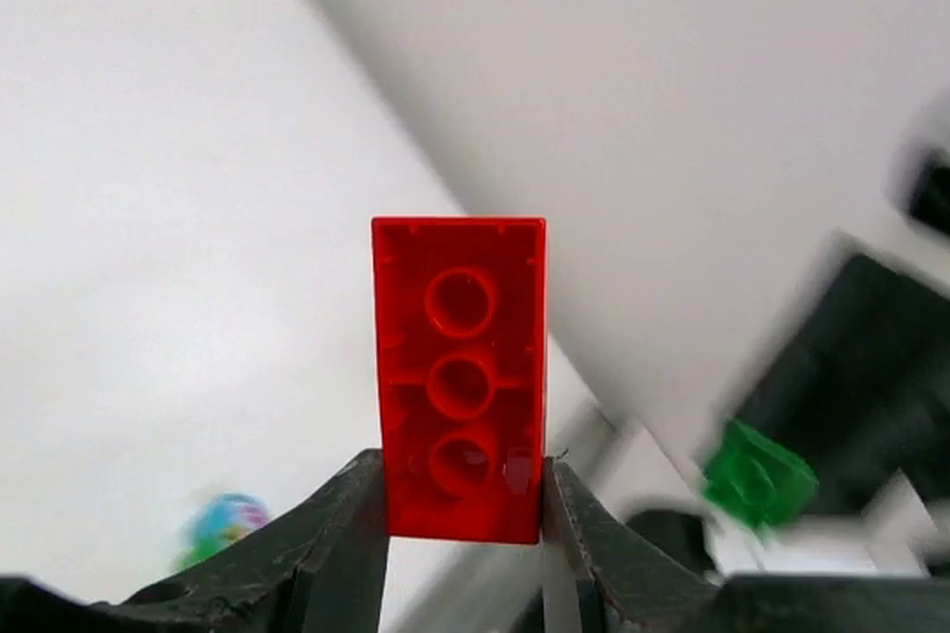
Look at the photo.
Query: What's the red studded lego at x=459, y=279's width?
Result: Best guess: 3.2 cm.
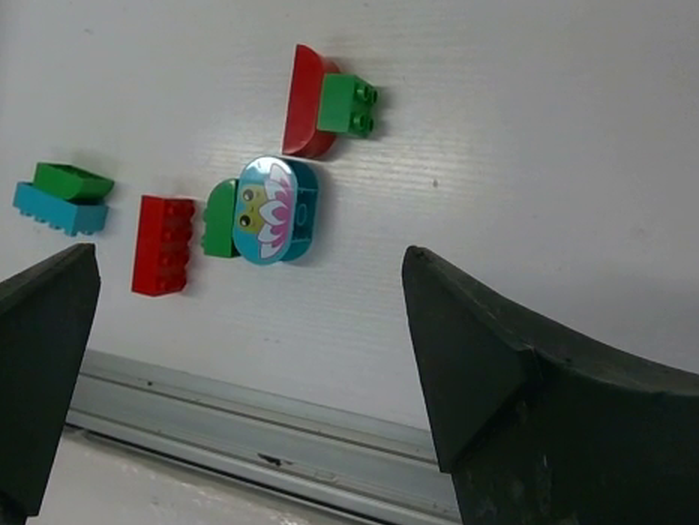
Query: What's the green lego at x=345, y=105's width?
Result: Best guess: 3.1 cm.
